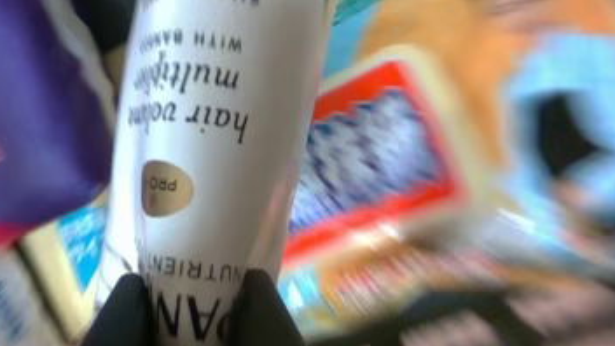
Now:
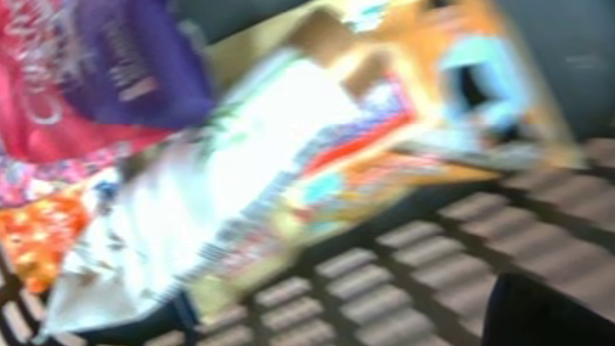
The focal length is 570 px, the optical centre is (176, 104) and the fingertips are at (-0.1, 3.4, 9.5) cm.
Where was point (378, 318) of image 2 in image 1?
out of view
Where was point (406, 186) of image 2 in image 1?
[430, 294]
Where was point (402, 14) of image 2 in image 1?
out of view
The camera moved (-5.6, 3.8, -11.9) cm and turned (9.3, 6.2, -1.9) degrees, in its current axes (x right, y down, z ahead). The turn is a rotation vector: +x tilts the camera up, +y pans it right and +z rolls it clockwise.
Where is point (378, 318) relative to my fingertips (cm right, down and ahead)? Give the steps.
Match in image 1: out of view, so can't triangulate
Depth ~ 24.3 cm
Right of the camera = (x - centre x) * depth / focal length = (378 - 176) * 24.3 / 570 = 8.6 cm
Down from the camera = (y - centre y) * depth / focal length = (318 - 104) * 24.3 / 570 = 9.1 cm
Offset = (right, down, depth) - fingertips = (8.6, 9.1, 24.3) - (-0.1, 3.4, 9.5) = (8.7, 5.7, 14.8) cm
Is that point where the fingertips would close? no
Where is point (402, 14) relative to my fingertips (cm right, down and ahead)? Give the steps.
Match in image 1: out of view, so can't triangulate
Depth ~ 29.0 cm
Right of the camera = (x - centre x) * depth / focal length = (402 - 176) * 29.0 / 570 = 11.5 cm
Down from the camera = (y - centre y) * depth / focal length = (14 - 104) * 29.0 / 570 = -4.6 cm
Offset = (right, down, depth) - fingertips = (11.5, -4.6, 29.0) - (-0.1, 3.4, 9.5) = (11.6, -8.0, 19.5) cm
Is that point where the fingertips would close? no
